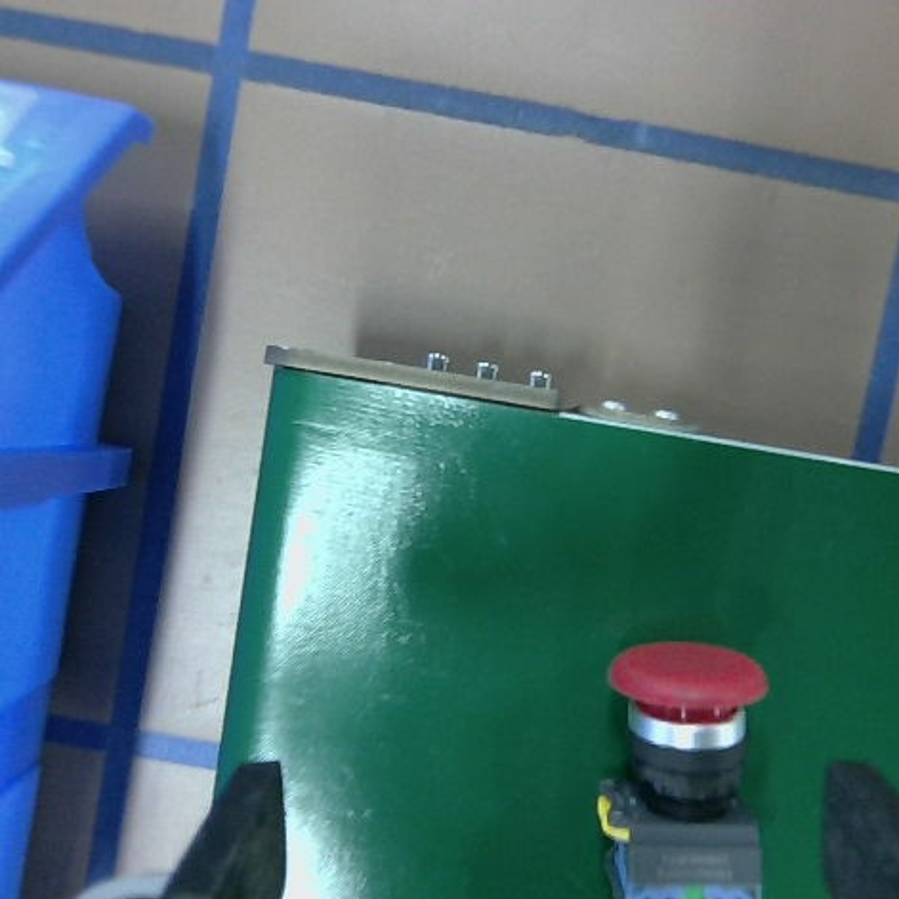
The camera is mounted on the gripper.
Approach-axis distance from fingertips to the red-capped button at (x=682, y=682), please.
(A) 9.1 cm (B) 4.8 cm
A
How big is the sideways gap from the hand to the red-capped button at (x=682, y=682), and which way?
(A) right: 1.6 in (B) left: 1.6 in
A
